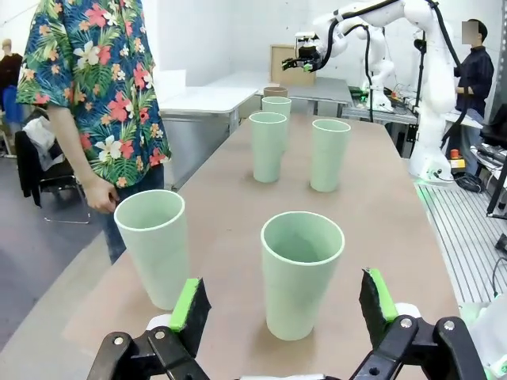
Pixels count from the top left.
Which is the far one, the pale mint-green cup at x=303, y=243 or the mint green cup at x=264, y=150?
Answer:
the mint green cup
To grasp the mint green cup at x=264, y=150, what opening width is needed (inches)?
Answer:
2.9 in
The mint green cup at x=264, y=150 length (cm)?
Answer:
17.3 cm
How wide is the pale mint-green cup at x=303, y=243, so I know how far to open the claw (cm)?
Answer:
7.2 cm
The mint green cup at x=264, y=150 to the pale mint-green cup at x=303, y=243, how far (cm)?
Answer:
36.4 cm
